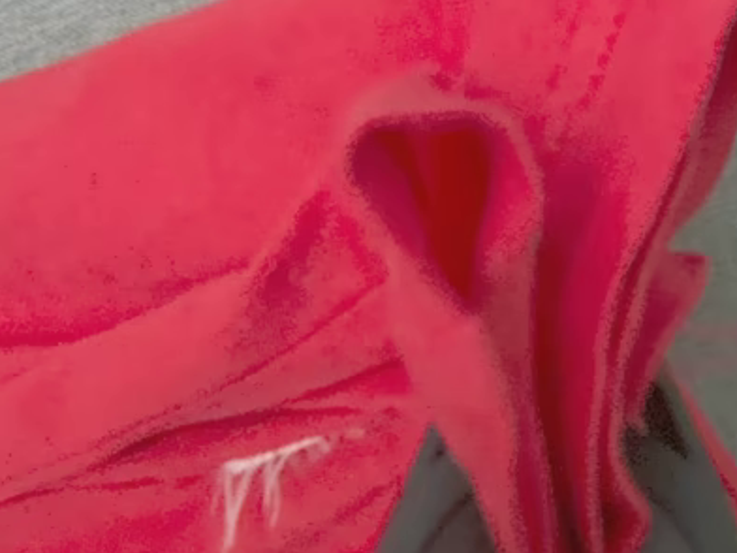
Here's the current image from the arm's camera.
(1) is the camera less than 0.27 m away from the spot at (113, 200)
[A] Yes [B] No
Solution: [A]
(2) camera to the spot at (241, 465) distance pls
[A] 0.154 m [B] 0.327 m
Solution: [A]
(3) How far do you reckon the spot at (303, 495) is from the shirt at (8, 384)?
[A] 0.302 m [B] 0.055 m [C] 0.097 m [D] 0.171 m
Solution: [B]
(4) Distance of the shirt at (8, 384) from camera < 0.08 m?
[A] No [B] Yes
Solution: [A]
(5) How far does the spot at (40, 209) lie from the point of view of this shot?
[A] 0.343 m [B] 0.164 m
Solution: [B]
